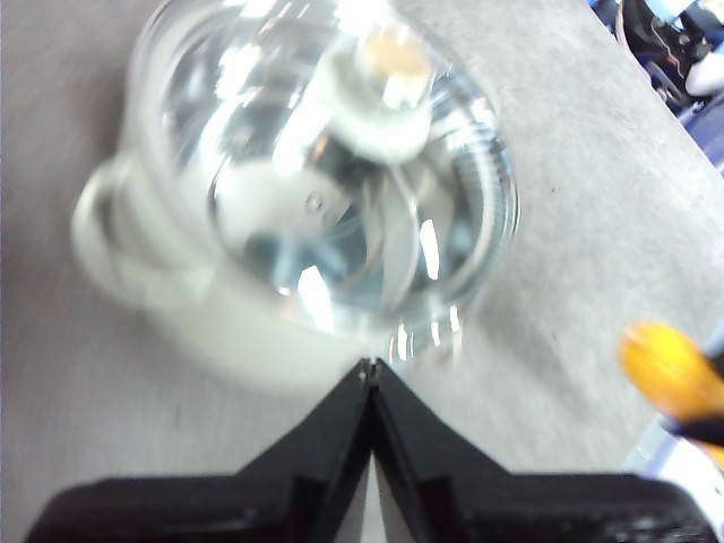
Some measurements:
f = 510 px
Question: Is the robot's tool lined up with the lid located at x=341, y=192, allowing 5 centimeters of error? (yes/no)
Answer: Yes.

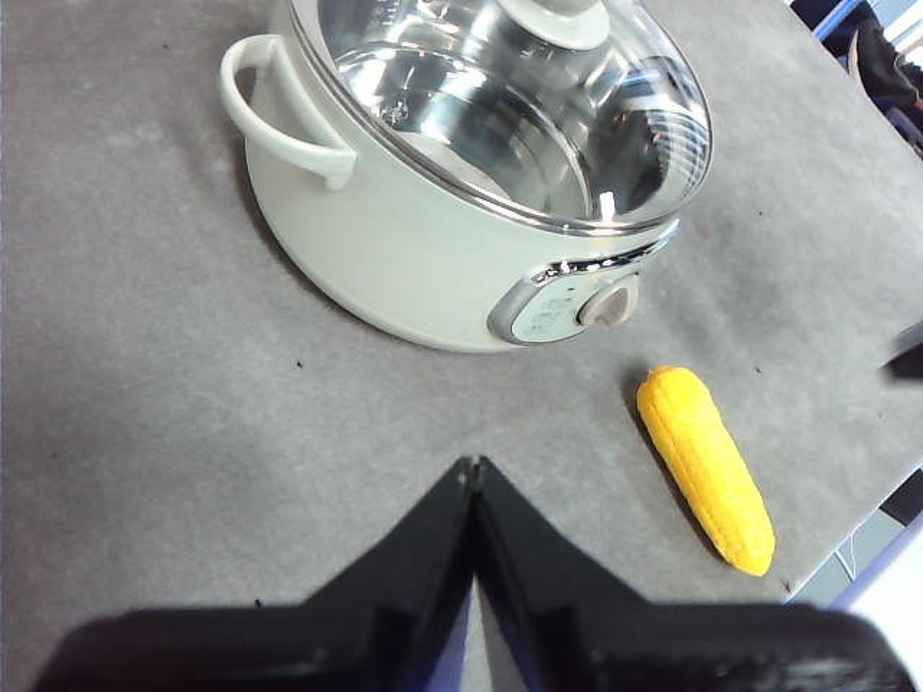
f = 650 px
Question: Is the robot's tool lined up with the pot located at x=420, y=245, allowing 1 centimeter of error? (yes/no)
Answer: No.

